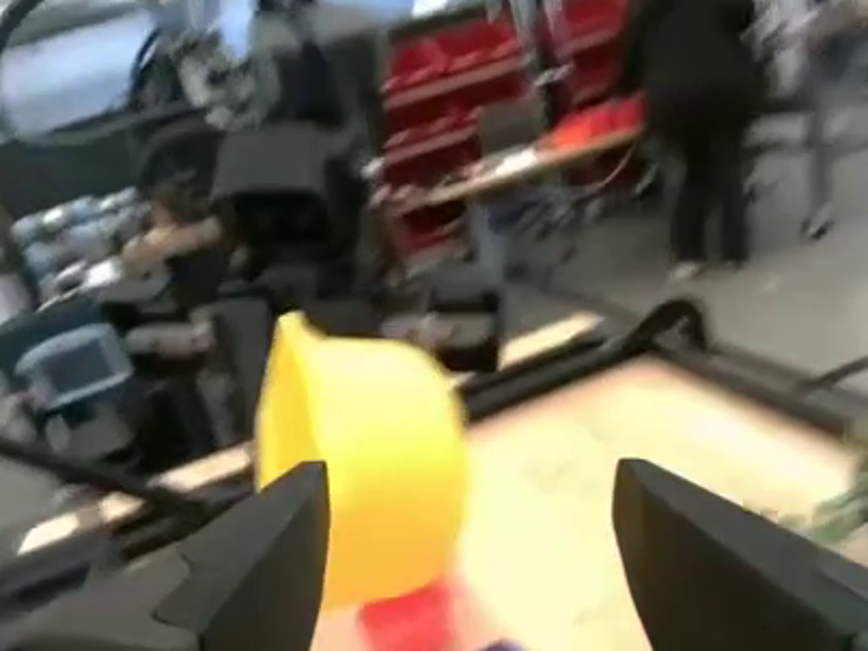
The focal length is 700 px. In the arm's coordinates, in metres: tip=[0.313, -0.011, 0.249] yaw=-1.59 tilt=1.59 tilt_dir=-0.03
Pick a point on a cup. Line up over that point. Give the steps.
Cup: pixel (354, 471)
Where the gripper would land: below the picture
Offset right in the picture ≈ -0.027 m
Offset up in the picture ≈ 0.044 m
Picture right, in the arm's axes = (cos(yaw), sin(yaw)) = (cos(-1.59), sin(-1.59)) = (-0.019, -1.000)
Picture up, in the arm's axes = (-sin(yaw), cos(yaw)) = (1.000, -0.019)
Move = offset right * picture right + offset up * picture up = -0.027 * (-0.019, -1.000) + 0.044 * (1.000, -0.019) = (0.045, 0.026) m
Goal = tip + move = (0.313, -0.011) + (0.045, 0.026) = (0.358, 0.015) m
Distance to move = sqrt(0.045^2 + 0.026^2) = 0.052 m
Lined up before the move (within 0.02 m)? 0.052 >= 0.02, so no
